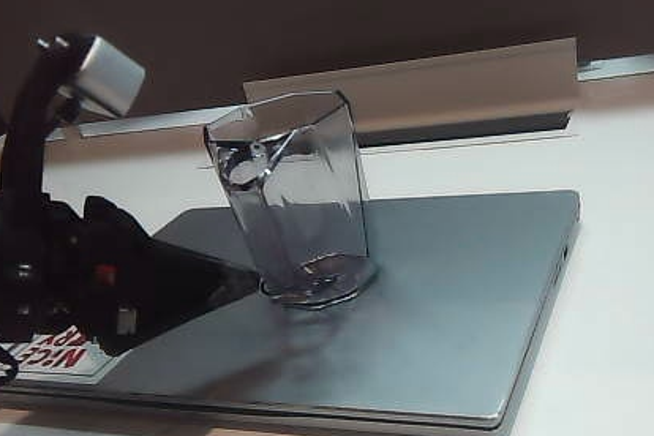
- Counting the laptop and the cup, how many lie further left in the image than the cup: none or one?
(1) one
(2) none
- 2
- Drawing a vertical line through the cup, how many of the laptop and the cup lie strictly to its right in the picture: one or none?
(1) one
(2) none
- 1
